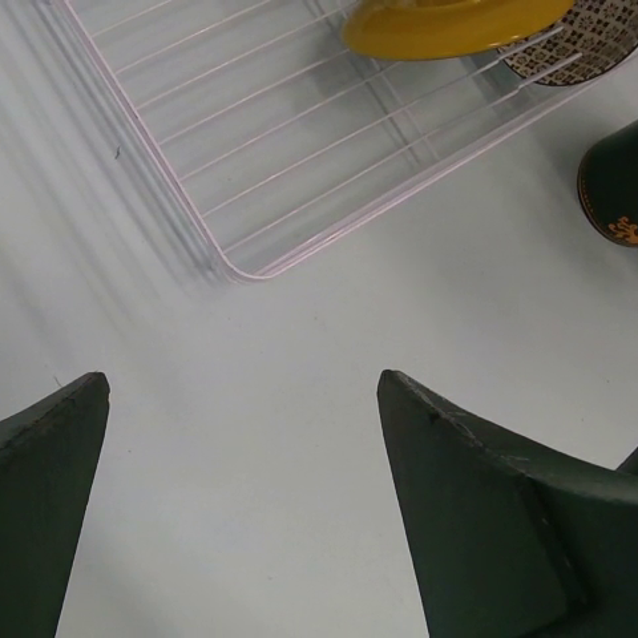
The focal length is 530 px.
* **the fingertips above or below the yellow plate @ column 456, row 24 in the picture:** Below.
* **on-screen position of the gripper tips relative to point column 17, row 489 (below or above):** Above.
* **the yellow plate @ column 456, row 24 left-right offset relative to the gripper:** Right: 123 mm.
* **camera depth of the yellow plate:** 315 mm.
